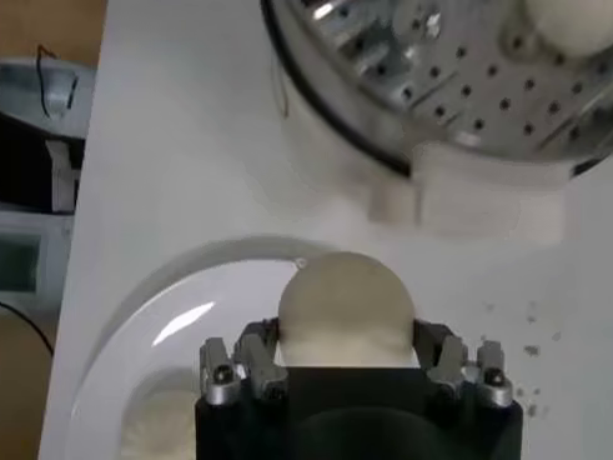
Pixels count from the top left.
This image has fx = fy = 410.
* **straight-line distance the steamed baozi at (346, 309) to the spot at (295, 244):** 0.18 m
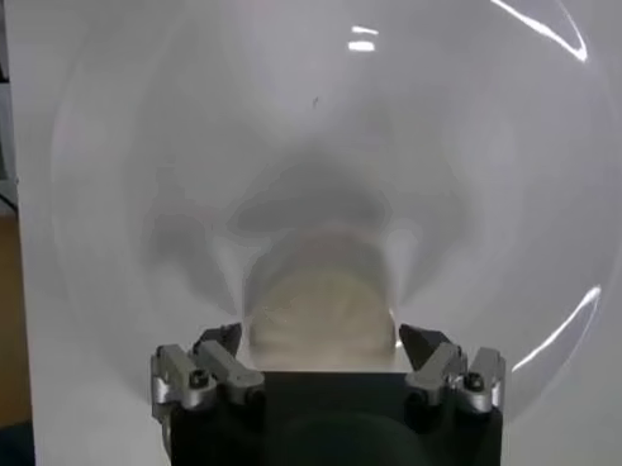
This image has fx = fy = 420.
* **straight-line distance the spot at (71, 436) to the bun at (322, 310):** 0.17 m
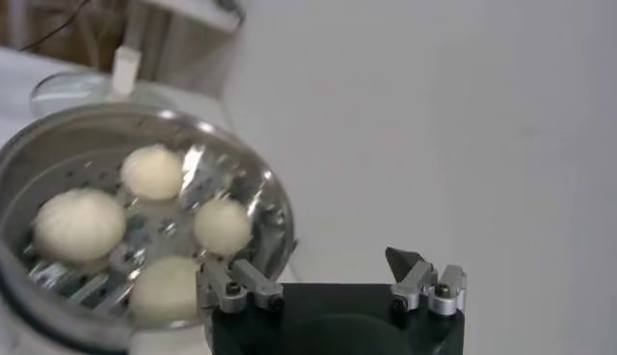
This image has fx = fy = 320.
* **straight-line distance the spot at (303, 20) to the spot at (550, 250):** 0.64 m
